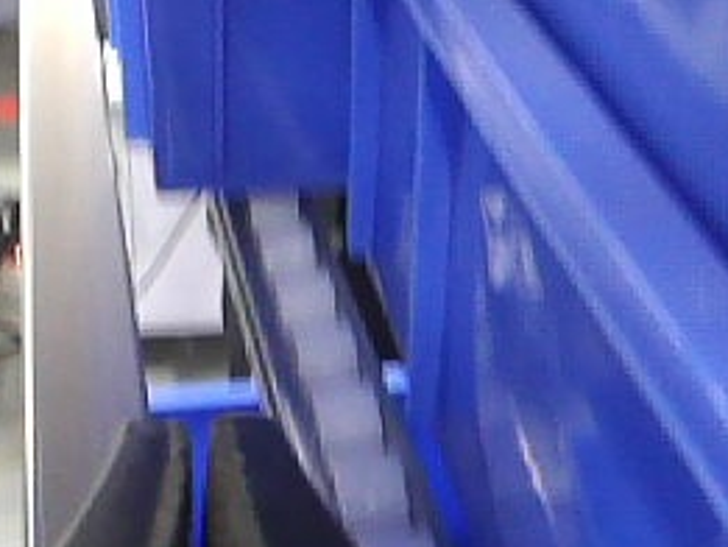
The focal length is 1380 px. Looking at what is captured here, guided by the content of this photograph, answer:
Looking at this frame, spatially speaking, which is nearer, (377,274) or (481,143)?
(481,143)

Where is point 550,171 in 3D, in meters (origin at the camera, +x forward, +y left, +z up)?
(0.277, -0.036, 0.020)

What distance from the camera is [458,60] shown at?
1.102 feet

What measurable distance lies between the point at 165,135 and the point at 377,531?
201 millimetres

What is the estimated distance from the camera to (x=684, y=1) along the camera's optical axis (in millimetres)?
262

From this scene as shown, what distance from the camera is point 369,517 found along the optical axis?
0.437 metres

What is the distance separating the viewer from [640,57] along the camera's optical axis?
0.285 metres

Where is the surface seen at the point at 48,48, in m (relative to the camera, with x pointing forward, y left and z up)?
(0.674, 0.157, 0.112)

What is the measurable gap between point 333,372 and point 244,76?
128 millimetres

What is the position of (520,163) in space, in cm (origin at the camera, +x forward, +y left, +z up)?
(29.1, -3.2, 2.3)

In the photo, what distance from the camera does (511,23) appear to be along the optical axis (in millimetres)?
333

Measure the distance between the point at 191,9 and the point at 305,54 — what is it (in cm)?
5.0

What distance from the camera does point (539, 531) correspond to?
1.176 feet

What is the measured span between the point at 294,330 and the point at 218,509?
418 millimetres

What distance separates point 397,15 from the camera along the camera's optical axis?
1.470ft

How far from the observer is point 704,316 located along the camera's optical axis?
0.746 feet

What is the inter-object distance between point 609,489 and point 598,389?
2.1 cm

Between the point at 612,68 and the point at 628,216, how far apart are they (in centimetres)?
5.4

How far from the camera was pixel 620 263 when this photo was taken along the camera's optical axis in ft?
0.800
